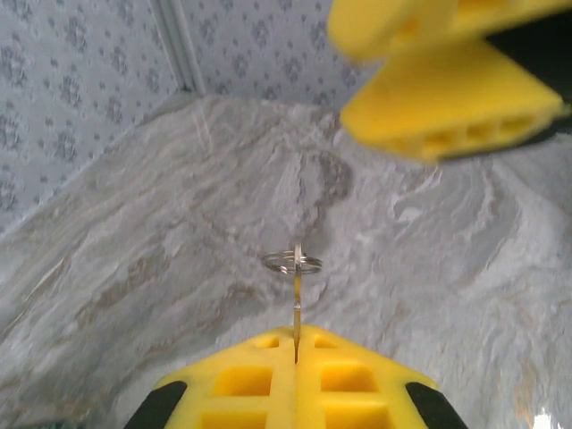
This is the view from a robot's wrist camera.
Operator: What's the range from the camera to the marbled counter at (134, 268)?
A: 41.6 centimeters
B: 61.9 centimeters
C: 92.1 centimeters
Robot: A
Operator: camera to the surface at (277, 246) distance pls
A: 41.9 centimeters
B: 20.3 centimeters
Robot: A
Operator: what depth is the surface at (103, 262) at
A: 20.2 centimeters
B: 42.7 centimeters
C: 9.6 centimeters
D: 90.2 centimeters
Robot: B
